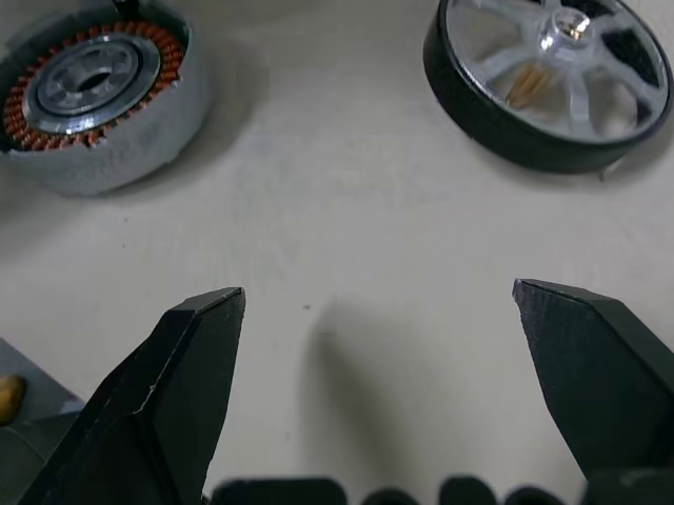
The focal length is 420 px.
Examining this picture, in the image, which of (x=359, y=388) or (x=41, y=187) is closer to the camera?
(x=359, y=388)

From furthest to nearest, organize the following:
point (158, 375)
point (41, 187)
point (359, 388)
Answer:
point (41, 187) → point (359, 388) → point (158, 375)

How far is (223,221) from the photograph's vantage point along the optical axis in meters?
0.16

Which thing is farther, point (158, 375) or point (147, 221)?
point (147, 221)

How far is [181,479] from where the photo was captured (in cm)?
6.4

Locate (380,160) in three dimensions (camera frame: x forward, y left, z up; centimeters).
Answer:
(16.8, -2.0, 3.8)

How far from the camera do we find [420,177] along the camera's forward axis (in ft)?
0.53

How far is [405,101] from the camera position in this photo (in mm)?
181

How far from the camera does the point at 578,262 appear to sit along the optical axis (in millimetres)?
140

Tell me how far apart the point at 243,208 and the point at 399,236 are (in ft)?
0.20

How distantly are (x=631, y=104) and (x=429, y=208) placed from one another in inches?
3.50

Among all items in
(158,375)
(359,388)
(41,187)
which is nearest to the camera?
(158,375)

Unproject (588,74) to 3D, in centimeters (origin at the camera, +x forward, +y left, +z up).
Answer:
(14.2, -9.0, 6.3)

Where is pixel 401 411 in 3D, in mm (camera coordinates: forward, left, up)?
(124, -21, -48)

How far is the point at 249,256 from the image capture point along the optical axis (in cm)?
15.4

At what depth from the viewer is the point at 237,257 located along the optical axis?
0.15 metres

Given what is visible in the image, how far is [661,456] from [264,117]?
0.17 metres

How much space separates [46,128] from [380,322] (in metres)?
0.15

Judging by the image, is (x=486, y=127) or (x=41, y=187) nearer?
(x=486, y=127)

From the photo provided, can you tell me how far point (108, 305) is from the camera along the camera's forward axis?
149 mm

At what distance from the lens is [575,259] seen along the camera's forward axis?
0.14 m

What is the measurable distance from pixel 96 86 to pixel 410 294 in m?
0.15
